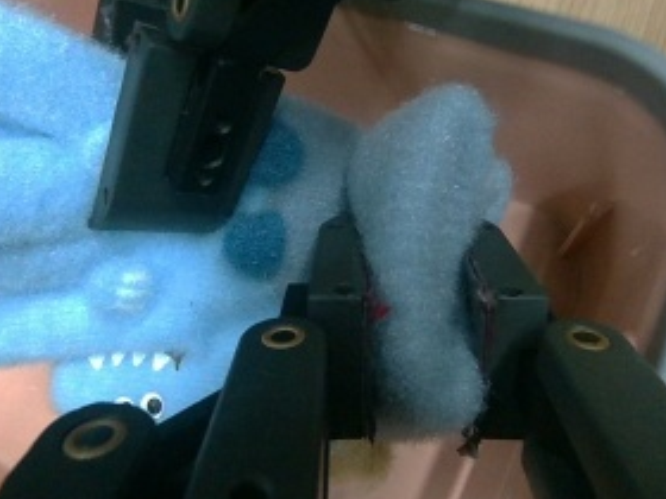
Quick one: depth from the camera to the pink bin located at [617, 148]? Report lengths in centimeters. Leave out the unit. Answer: 12.2
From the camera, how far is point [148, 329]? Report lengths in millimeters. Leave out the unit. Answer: 114
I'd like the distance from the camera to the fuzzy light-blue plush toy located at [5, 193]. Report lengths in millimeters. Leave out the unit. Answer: 91
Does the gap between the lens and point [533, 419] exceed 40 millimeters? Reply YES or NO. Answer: YES
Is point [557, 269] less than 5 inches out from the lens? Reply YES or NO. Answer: NO
